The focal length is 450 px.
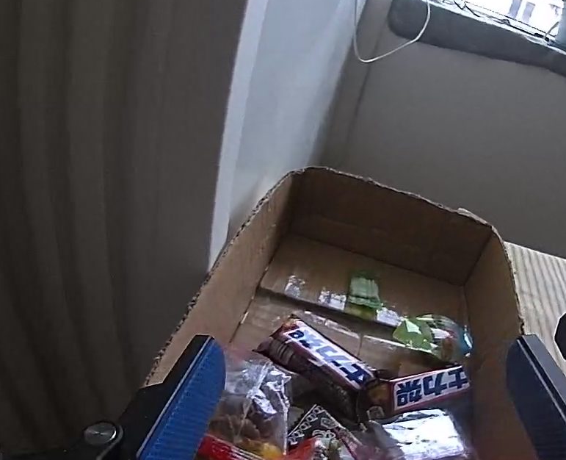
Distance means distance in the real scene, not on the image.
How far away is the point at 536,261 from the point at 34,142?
0.437m

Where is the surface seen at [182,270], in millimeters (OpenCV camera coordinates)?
(-51, 20, 226)

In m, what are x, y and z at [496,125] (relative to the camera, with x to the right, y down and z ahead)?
(0.387, -0.194, 0.746)

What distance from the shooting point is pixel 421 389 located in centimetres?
22.6

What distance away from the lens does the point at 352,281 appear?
32.0cm

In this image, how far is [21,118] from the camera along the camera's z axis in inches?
8.19

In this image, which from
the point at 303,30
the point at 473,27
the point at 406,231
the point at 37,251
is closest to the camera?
the point at 37,251

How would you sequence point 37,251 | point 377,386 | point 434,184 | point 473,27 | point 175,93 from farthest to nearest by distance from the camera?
1. point 434,184
2. point 473,27
3. point 37,251
4. point 377,386
5. point 175,93

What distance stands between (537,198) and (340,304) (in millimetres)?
678

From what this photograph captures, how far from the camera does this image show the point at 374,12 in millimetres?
708

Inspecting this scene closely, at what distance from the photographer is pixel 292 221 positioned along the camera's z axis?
1.184ft

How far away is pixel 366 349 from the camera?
27.7cm

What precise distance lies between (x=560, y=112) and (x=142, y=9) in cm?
78.8

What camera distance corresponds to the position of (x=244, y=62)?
17.6 cm

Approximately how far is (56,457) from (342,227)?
30.0 cm

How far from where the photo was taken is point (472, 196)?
82.5cm

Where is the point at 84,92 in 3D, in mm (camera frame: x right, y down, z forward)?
(-95, -62, 190)

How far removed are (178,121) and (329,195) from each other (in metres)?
0.182

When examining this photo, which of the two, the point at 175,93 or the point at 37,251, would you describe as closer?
the point at 175,93

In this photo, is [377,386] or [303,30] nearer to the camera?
[377,386]

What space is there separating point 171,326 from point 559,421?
0.217 meters

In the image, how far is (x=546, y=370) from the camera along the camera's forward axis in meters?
0.084

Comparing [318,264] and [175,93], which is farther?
[318,264]
